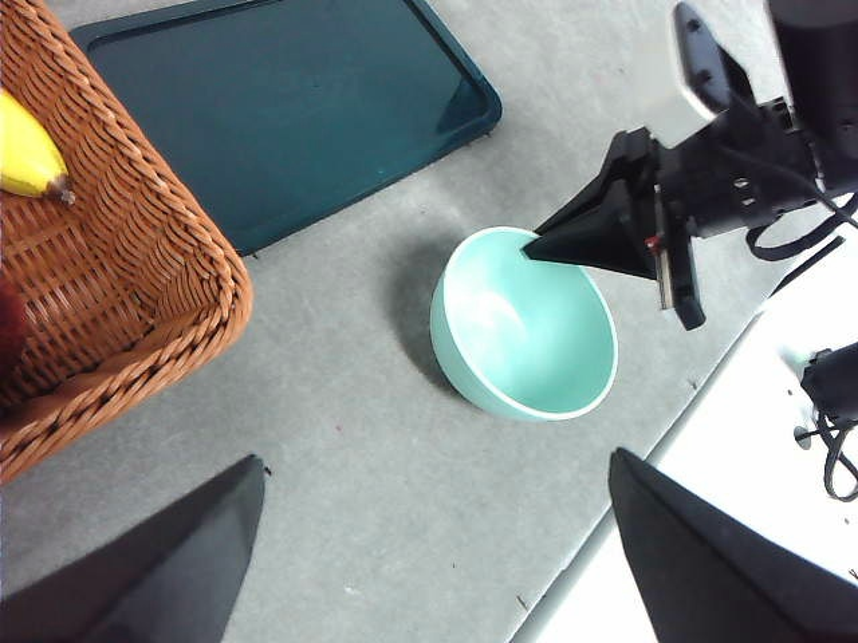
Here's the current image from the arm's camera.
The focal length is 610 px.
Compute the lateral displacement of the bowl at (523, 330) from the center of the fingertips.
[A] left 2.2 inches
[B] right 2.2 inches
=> [B] right 2.2 inches
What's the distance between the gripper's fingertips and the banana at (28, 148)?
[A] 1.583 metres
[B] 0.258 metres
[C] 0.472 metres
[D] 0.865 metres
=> [B] 0.258 metres
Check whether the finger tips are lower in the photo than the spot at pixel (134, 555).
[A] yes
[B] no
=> [B] no
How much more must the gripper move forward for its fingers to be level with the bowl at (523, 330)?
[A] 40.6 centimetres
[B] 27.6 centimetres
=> [B] 27.6 centimetres
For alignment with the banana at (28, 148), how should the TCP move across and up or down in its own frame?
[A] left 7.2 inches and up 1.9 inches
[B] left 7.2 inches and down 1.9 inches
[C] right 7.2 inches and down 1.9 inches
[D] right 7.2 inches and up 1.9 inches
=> [A] left 7.2 inches and up 1.9 inches
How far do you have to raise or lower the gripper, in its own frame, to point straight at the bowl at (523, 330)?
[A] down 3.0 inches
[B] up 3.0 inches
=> [A] down 3.0 inches
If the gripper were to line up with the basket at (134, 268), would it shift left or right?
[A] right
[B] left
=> [B] left
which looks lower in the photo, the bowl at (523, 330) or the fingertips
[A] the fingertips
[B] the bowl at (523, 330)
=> [A] the fingertips
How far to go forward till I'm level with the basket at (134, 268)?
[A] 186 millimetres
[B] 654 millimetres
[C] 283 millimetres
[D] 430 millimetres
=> [A] 186 millimetres
